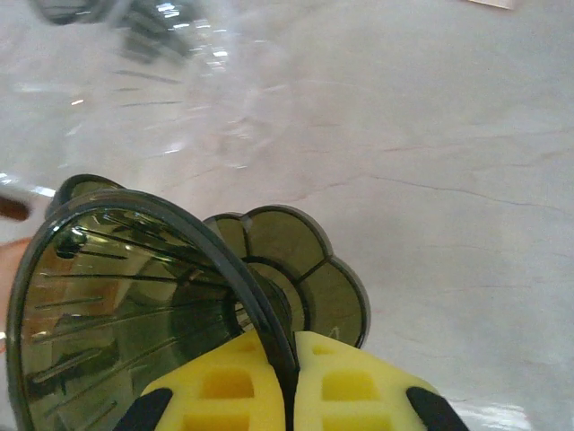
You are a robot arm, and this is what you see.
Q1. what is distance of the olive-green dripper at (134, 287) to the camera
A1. 13.5 cm from the camera.

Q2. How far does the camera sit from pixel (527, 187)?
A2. It's roughly 18.3 cm from the lens.

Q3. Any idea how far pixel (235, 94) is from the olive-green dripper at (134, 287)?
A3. Somewhere around 18.1 cm.

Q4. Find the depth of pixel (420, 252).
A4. Its depth is about 20.7 cm.

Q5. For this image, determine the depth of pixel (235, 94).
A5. Estimated at 26.9 cm.

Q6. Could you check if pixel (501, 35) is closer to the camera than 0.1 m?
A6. No.

